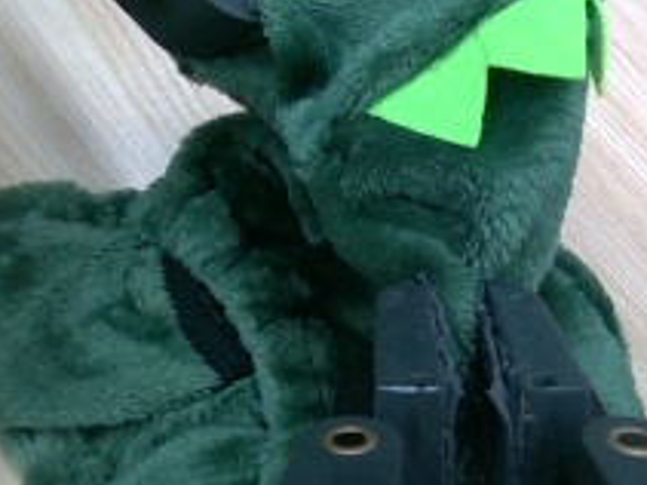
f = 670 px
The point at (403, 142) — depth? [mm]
94 mm
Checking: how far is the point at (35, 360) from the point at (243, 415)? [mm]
48 mm
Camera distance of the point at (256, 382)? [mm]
158 mm
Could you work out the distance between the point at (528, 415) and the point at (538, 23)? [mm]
54 mm
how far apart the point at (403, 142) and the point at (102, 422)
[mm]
97 mm
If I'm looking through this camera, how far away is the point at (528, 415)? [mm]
70 mm
